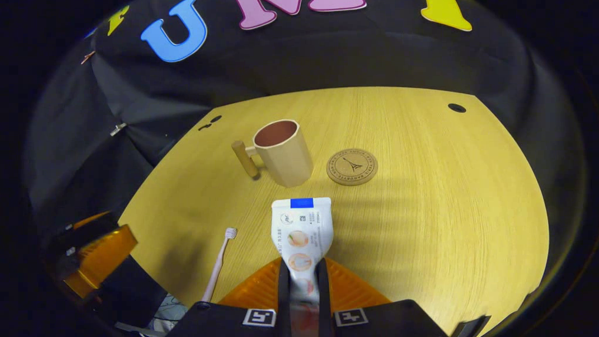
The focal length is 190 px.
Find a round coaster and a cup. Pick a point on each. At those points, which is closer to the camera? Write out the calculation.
Round coaster: pixel (351, 165), depth ≈ 33.0 cm
Cup: pixel (280, 149), depth ≈ 27.6 cm
Comparison: 27.6 < 33.0
Closer: cup
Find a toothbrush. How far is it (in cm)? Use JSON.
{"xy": [231, 231], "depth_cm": 28.7}
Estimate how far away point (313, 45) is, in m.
0.432
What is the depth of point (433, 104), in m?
0.408
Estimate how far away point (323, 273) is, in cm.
10.9
